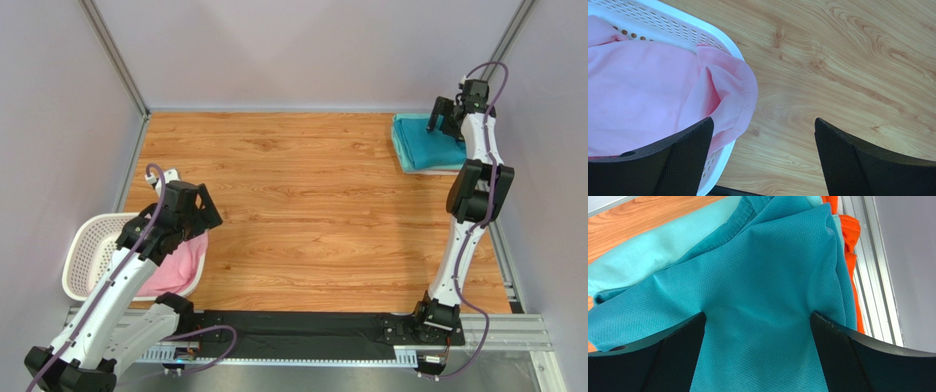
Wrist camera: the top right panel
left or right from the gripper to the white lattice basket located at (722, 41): left
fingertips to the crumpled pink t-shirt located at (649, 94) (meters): 0.190
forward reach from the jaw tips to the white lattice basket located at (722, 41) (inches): 4.0
